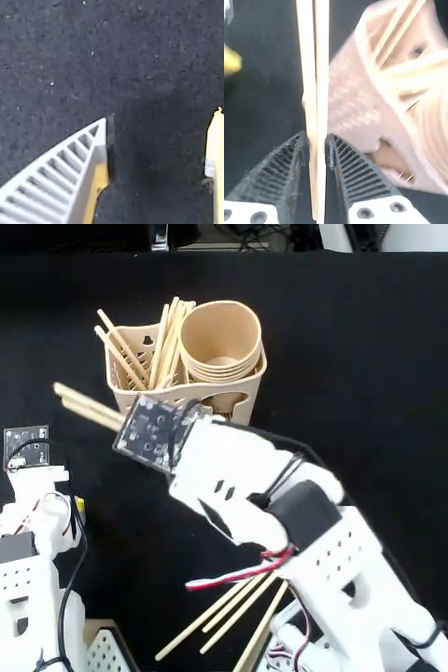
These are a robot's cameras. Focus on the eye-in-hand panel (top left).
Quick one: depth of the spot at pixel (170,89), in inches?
In this image, the depth of the spot at pixel (170,89) is roughly 5.6 inches.
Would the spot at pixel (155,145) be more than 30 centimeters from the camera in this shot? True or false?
False
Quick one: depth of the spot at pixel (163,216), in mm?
Measured from the camera, the spot at pixel (163,216) is 145 millimeters away.
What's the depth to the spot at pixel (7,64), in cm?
The camera sees the spot at pixel (7,64) at a depth of 15.0 centimeters.
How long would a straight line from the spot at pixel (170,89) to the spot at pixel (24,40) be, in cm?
distance from the spot at pixel (170,89) to the spot at pixel (24,40) is roughly 5.5 centimeters
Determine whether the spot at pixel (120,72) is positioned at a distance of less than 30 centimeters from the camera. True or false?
True
